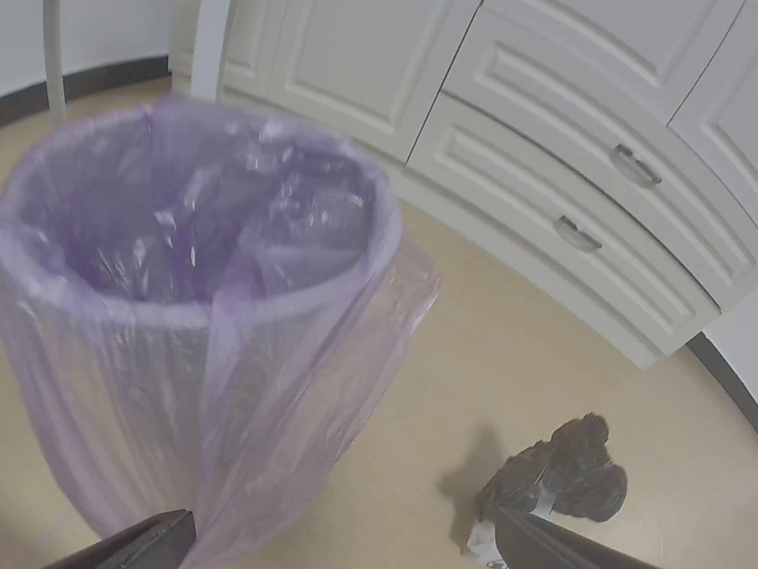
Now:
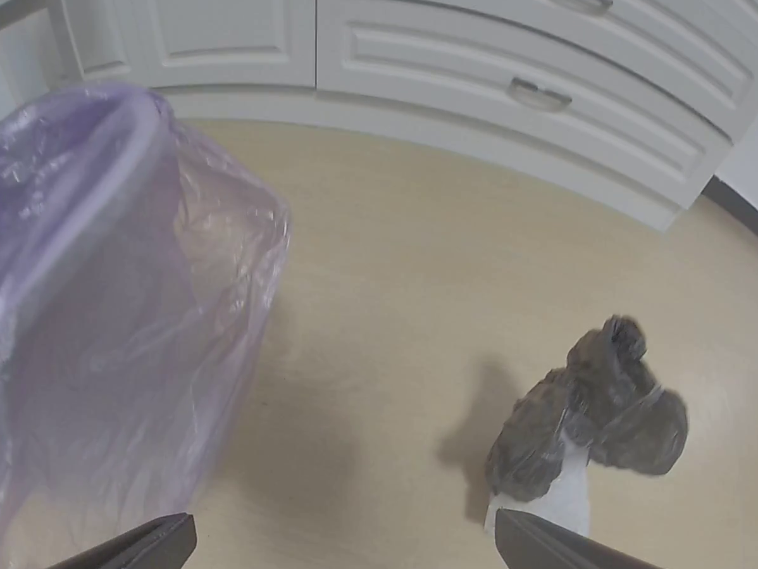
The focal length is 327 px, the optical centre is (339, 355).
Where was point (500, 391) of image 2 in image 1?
[490, 453]
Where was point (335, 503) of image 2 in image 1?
[356, 500]
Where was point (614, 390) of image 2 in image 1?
[582, 460]
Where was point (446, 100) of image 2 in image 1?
[504, 214]
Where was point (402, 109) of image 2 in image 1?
[466, 208]
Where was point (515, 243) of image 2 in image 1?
[524, 346]
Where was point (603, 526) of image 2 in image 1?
out of view
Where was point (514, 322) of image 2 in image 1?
[510, 405]
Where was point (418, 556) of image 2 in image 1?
[409, 558]
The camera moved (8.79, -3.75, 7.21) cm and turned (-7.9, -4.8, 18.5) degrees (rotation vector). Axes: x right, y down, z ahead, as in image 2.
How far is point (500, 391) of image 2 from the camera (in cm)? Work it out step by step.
Match in image 1: (490, 453)
Lens distortion: too large to triangulate
Estimated depth: about 31.9 cm
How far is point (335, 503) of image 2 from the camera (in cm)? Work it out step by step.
Match in image 1: (356, 500)
Lens distortion: too large to triangulate
Estimated depth: about 26.2 cm
